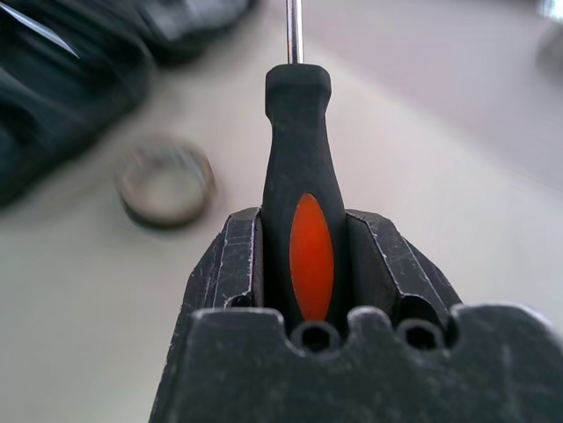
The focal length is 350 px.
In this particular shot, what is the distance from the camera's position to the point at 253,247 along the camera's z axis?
7.3cm

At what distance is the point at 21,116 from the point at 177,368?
17.2cm

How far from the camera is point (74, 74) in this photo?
19.7 cm

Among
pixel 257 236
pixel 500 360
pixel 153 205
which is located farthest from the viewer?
pixel 153 205

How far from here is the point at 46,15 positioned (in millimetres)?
208

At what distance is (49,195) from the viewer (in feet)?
0.56

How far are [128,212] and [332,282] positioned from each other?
0.13 metres

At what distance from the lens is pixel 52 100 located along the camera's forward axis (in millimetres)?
180

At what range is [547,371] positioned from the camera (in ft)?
0.17

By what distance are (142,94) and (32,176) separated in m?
0.08

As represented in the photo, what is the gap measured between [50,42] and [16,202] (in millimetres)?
103

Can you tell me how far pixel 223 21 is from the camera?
24.9 cm

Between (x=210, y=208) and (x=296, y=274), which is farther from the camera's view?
(x=210, y=208)

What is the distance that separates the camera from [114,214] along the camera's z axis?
172 mm

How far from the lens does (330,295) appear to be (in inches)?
3.10

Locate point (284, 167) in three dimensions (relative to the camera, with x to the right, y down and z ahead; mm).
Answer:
(2, -11, 90)

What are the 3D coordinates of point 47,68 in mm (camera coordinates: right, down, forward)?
(-129, -80, 195)

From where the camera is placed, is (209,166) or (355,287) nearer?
(355,287)

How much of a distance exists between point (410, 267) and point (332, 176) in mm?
34

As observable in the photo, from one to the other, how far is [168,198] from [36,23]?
140 mm

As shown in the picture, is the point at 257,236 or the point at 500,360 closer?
the point at 500,360

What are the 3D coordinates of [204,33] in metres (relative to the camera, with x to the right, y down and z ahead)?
(-0.049, -0.121, 0.236)

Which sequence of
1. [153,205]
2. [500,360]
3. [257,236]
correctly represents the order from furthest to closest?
[153,205] → [257,236] → [500,360]
